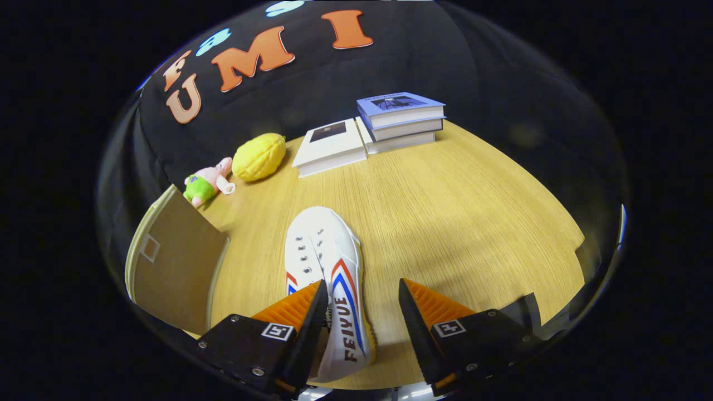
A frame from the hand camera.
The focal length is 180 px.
| viewer distance to the yellow plush @ (259, 157) | 38.8 centimeters |
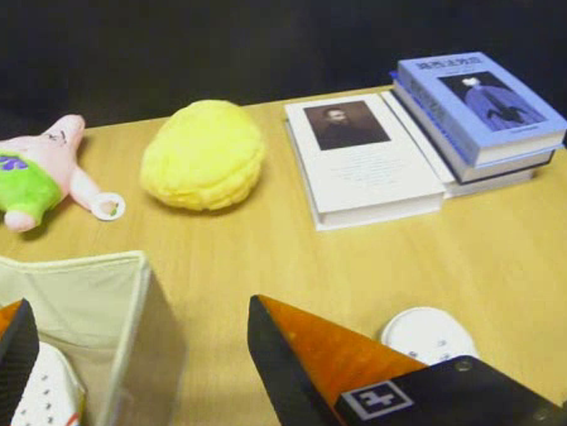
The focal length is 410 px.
| viewer distance to the box @ (90, 309) | 28.9 centimeters |
